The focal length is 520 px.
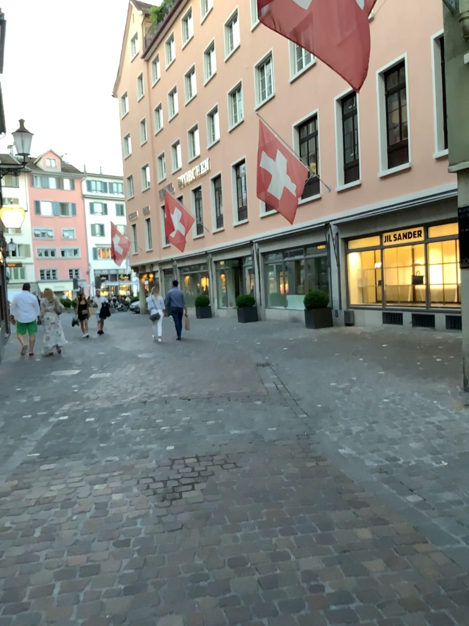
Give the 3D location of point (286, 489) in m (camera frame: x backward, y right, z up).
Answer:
(-3.38, 0.34, -1.18)

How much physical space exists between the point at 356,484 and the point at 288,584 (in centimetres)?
127

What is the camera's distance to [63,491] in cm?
352

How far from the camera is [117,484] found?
359cm

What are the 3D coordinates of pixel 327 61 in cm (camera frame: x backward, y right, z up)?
(-475, 85, 221)

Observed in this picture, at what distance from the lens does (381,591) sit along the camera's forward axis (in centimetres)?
221

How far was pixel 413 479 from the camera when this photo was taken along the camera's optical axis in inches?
136

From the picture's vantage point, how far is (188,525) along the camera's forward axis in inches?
114

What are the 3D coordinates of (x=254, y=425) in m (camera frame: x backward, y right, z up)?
(-4.95, 0.19, -1.12)

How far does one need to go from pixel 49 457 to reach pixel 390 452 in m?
2.72

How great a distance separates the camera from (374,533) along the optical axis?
2.74 meters

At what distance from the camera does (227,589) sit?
7.47 ft

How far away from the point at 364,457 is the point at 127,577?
6.96ft

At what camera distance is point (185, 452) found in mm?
4227

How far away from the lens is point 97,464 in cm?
402
